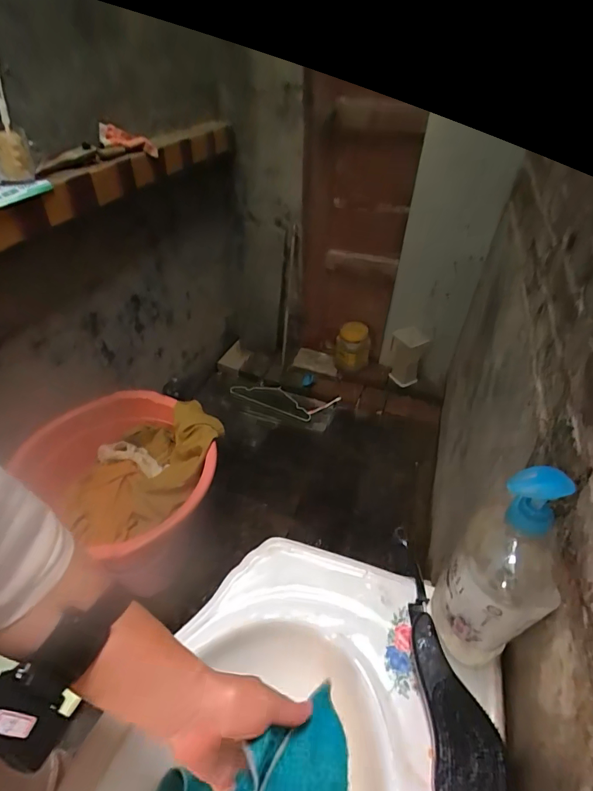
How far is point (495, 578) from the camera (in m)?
0.37
